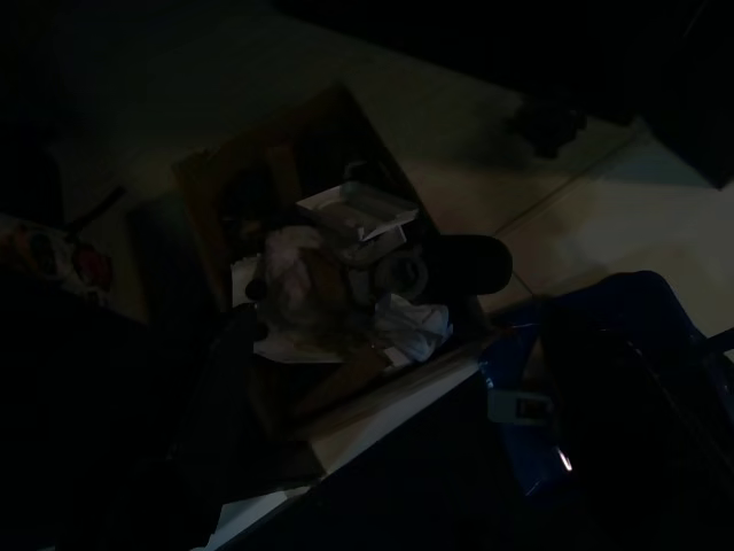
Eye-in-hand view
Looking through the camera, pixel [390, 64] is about 87 cm away.
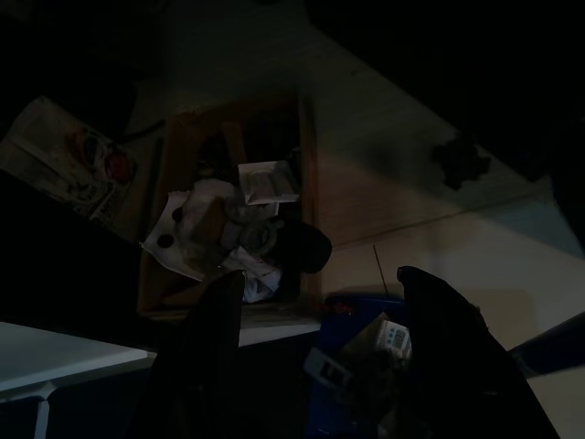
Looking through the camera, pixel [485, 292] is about 61 cm away.
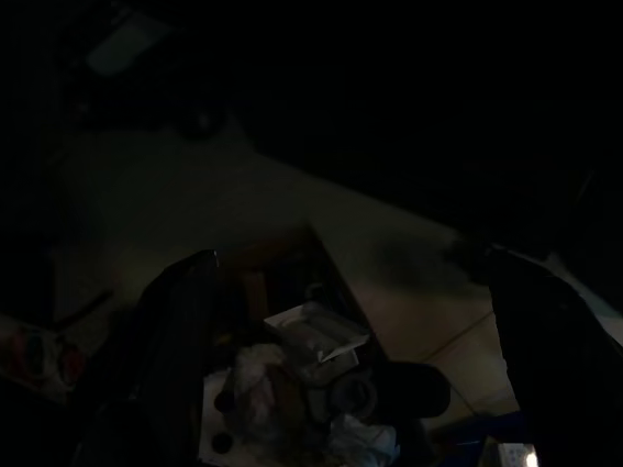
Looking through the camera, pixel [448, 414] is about 73 cm away.
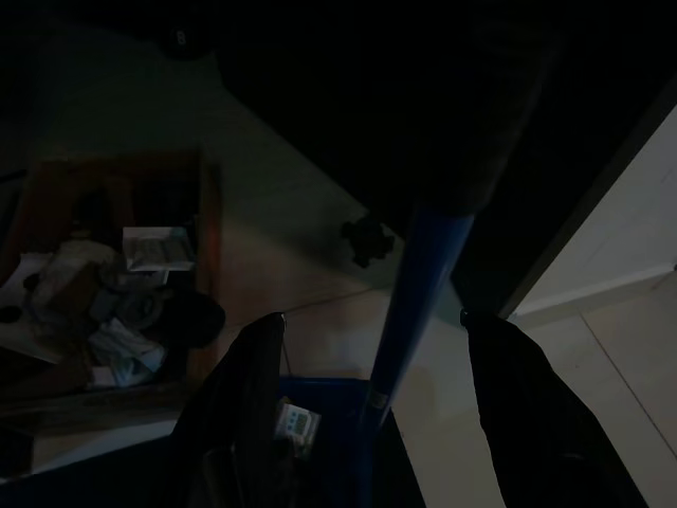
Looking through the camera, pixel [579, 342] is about 75 cm away.
